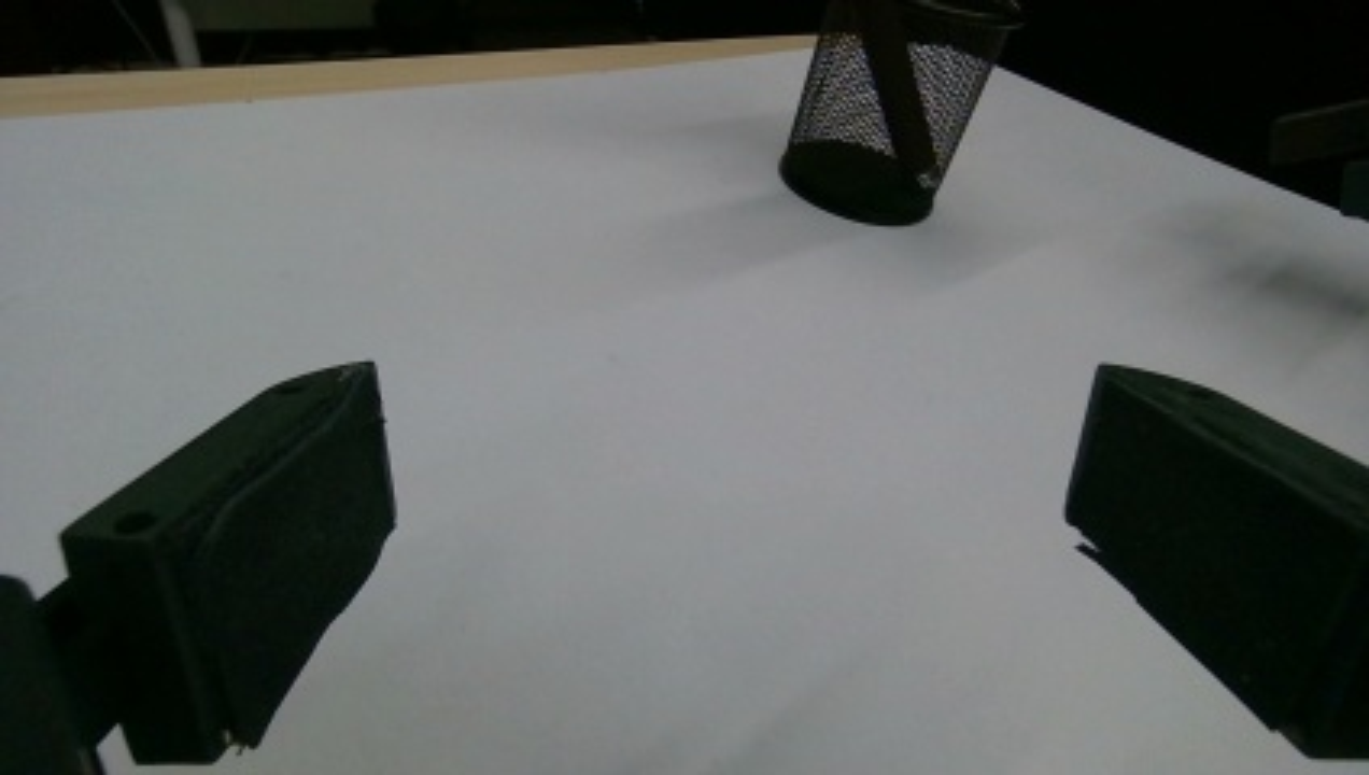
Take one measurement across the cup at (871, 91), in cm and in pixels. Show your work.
True size ~ 7.7 cm
Endpoints: (809, 73), (970, 121)
Size in the image = sqrt((970 - 809)**2 + (121 - 73)**2) = 168 px
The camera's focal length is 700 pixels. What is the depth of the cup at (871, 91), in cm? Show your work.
Depth = focal length * true size / size in the image = 700 * 7.7 / 168 = 32.1 cm
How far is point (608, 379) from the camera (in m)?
0.225
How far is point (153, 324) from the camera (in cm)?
20.6
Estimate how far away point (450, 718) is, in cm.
14.0
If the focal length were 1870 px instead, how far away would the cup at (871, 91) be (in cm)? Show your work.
Depth = focal length * true size / size in the image = 1870 * 7.7 / 168 = 85.7 cm
